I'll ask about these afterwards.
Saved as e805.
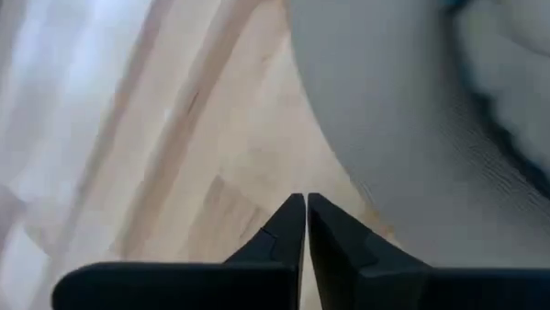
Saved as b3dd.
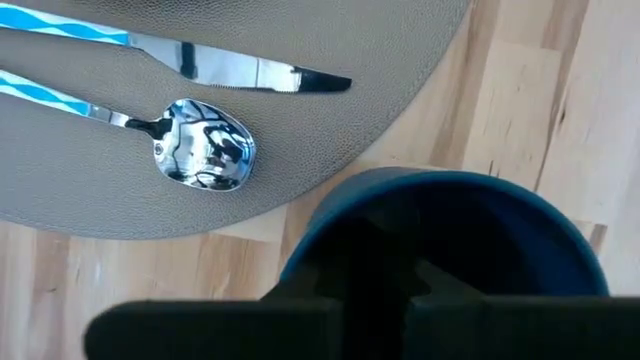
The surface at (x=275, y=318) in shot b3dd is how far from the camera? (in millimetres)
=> 34 millimetres or so.
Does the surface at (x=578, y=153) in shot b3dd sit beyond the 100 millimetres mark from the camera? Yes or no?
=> yes
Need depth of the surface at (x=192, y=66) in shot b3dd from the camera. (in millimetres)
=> Depth: 164 millimetres.
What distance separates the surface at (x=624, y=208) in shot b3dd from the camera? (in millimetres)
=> About 177 millimetres.
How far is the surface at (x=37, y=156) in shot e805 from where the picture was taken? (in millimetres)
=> 225 millimetres or so.
